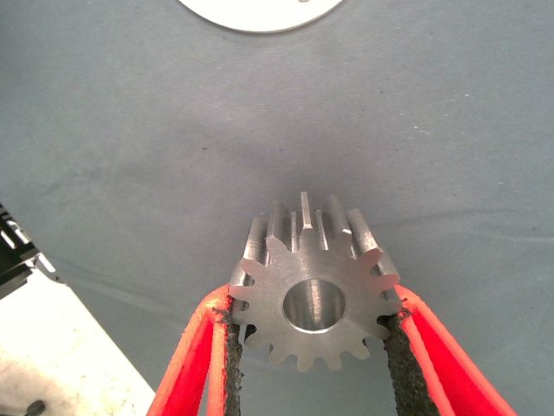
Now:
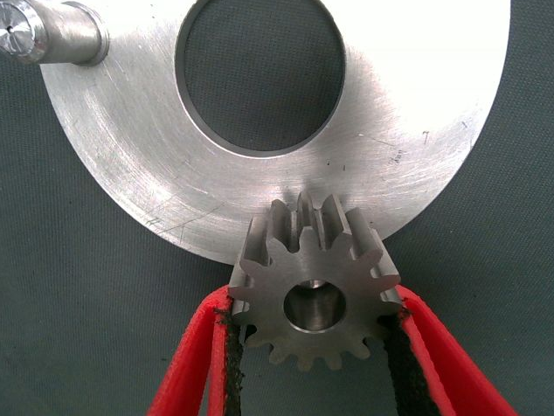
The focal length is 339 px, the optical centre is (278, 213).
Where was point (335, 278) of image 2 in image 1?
on the gripper
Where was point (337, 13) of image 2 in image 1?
out of view
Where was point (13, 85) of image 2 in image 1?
out of view
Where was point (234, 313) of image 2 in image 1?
on the gripper
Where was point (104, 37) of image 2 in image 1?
out of view
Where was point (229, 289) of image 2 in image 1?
on the gripper
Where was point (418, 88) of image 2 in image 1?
out of view
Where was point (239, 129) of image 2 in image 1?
out of view
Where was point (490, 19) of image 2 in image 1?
out of view
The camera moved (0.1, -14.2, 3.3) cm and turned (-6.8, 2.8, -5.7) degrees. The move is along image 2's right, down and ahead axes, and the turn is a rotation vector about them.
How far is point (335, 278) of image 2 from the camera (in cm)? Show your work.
In image 1: it moves with the camera, so can't triangulate
Estimated depth ≈ 7.6 cm
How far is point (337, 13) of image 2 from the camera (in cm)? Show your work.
In image 1: out of view, so can't triangulate
Estimated depth ≈ 9.3 cm
